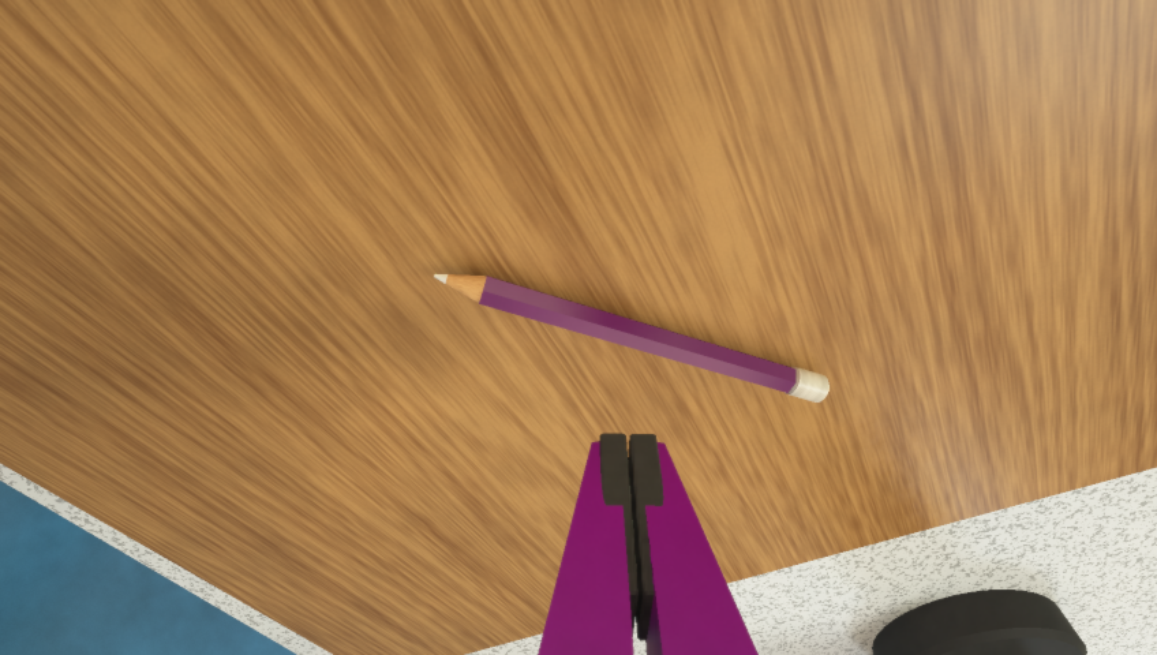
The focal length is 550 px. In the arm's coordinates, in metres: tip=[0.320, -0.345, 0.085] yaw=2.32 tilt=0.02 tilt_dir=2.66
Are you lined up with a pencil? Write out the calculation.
Pencil: pixel (637, 336)
Where the gripper would land: (614, 340)
Gap right in the picture ≈ 0.007 m
Gap up in the picture ≈ 0.002 m
Picture right, in the arm's axes = (cos(yaw), sin(yaw)) = (cos(2.32), sin(2.32)) = (-0.681, 0.732)
Picture up, in the arm's axes = (-sin(yaw), cos(yaw)) = (-0.732, -0.681)
Move = gap right * picture right + gap up * picture up = 0.007 * (-0.681, 0.732) + 0.002 * (-0.732, -0.681) = (-0.006, 0.004) m
Target = tip + move = (0.320, -0.345) + (-0.006, 0.004) = (0.314, -0.341) m
Length of the move = sqrt((-0.006)^2 + 0.004^2) = 0.007 m
Lined up (within 0.02 m)? 0.007 < 0.02, so yes
